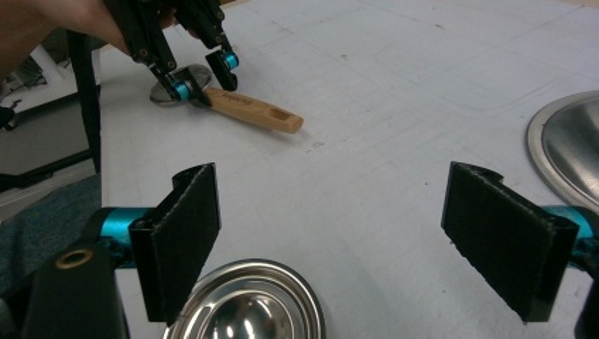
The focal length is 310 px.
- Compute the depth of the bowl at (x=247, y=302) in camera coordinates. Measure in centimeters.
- about 14.7 centimeters
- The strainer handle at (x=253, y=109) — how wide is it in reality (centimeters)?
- about 2.2 centimeters
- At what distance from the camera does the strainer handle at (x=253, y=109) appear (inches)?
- about 10.0 inches
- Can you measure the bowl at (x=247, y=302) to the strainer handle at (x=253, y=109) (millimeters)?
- about 157 millimeters
